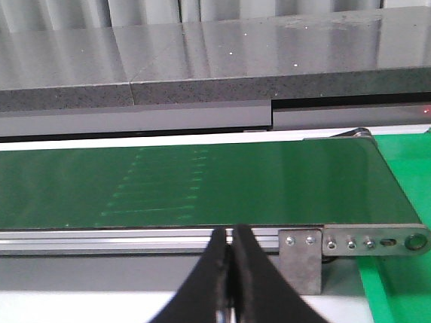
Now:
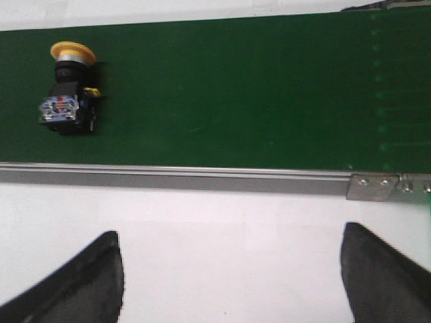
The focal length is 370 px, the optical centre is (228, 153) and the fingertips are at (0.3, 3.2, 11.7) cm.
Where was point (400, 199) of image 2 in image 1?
[336, 291]
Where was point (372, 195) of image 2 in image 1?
[305, 274]
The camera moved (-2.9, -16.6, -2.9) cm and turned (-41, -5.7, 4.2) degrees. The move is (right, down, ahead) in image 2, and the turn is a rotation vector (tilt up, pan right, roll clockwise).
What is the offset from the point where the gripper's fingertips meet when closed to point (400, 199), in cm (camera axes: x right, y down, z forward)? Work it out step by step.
Match in image 1: (336, 291)
Lens distortion: small
Without the rotation = (336, 291) rotated by (41, 5.7, -4.2) degrees = (380, 4)
Parallax in y = 4 - 199 = -195 px
Pixels from centre = 4 - 153 = -149 px
Depth = (focal length · move down - pixels from centre · move ahead) / parallax = (370 · (-16.6) - (-149) · (-2.9)) / (-195) = (-6142 - 432.1) / (-195) = -6574.1 / (-195) = 33.7 cm
Right of the camera ≈ 15.5 cm
Down from the camera ≈ 4.1 cm
From the fingertips = (right, down, depth) - fingertips = (15.5, 4.1, 33.7) - (0.3, 3.2, 11.7) = (15.2, 0.9, 22.0) cm
Between the fingers? no
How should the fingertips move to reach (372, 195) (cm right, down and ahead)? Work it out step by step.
Match in image 1: (305, 274)
Lens distortion: small
Without the rotation = (305, 274) rotated by (41, 5.7, -4.2) degrees = (348, -12)
Parallax in y = -12 - 195 = -207 px
Pixels from centre = -12 - 153 = -165 px
Depth = (focal length · move down - pixels from centre · move ahead) / parallax = (370 · (-16.6) - (-165) · (-2.9)) / (-207) = (-6142 - 478.5) / (-207) = -6620.5 / (-207) = 32.0 cm
Right of the camera = (x - centre x) · depth / focal length = (372 - 228) · 32.0 / 370 = 12.5 cm
Down from the camera = (y - centre y) · depth / focal length = (195 - 153) · 32.0 / 370 = 3.6 cm
From the fingertips = (right, down, depth) - fingertips = (12.5, 3.6, 32.0) - (0.3, 3.2, 11.7) = (12.2, 0.4, 20.3) cm
Between the fingers? no
